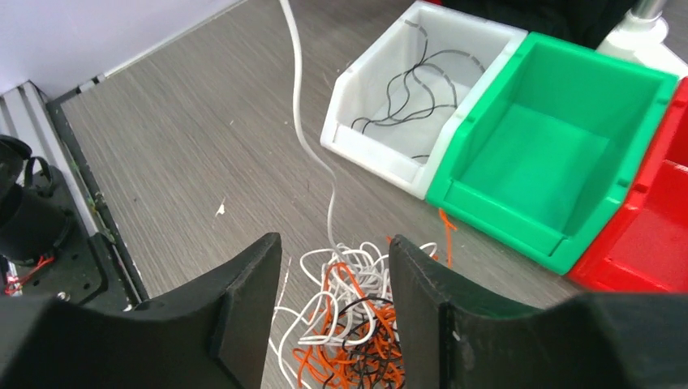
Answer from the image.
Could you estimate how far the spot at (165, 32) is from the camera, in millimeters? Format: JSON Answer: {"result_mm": 598}
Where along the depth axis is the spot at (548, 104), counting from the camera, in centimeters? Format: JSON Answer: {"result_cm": 35.3}
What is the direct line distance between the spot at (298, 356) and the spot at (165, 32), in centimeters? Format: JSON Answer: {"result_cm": 58.6}
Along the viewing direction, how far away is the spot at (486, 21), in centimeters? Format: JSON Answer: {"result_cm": 33.8}
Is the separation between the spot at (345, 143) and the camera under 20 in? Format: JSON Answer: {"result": true}
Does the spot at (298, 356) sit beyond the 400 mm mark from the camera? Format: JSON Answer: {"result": false}
